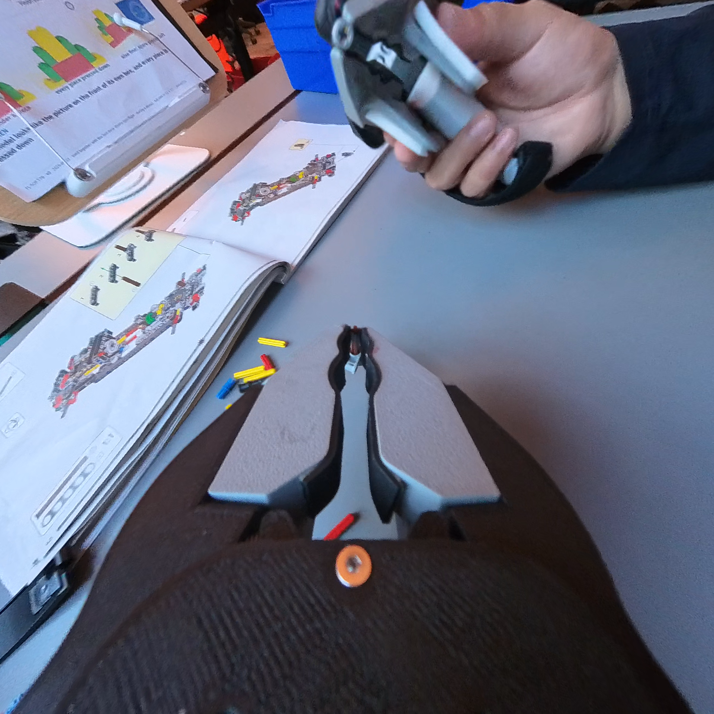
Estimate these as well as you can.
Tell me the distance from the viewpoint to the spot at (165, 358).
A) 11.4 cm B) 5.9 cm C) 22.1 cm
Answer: C)
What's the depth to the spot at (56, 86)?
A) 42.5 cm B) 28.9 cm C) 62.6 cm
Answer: B)
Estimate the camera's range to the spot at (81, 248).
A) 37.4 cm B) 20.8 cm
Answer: A)
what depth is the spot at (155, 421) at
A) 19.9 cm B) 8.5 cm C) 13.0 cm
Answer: A)
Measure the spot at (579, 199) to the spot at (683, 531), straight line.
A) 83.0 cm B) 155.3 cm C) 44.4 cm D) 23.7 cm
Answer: D)
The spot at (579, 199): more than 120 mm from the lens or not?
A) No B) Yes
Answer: B)
